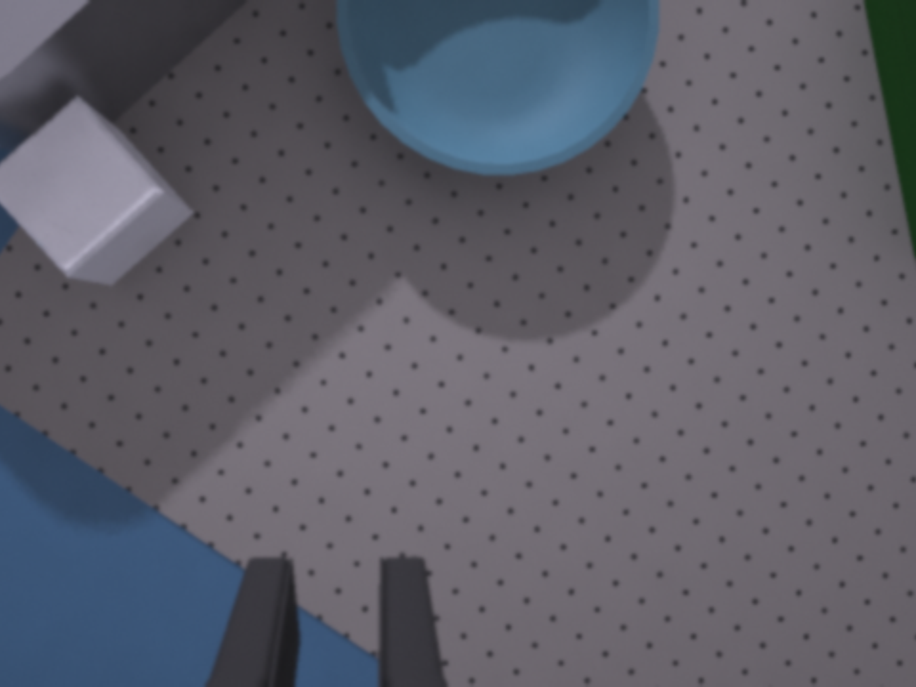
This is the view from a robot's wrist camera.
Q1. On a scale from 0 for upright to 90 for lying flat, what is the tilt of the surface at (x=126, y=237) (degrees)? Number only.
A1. 1

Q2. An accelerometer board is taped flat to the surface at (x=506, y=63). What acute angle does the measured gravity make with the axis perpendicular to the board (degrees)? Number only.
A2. 0

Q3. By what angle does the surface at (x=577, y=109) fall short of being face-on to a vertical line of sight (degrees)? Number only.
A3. 44

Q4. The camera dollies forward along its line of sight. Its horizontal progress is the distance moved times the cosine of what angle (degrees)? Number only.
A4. 83

